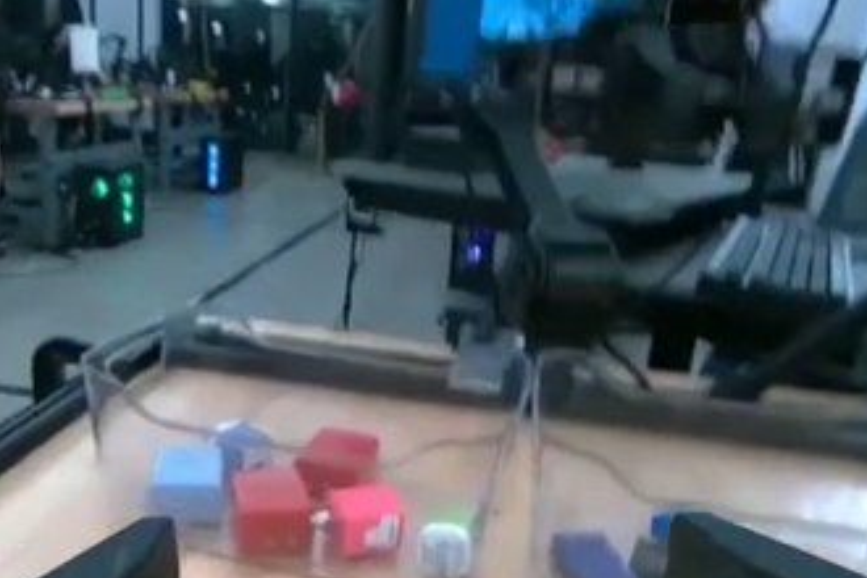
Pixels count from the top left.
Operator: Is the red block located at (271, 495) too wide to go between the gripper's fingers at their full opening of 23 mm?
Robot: Yes
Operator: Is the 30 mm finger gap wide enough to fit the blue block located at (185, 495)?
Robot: No
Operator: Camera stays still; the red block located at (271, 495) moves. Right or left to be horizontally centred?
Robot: Right
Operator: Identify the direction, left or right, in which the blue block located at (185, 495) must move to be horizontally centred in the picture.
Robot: Right
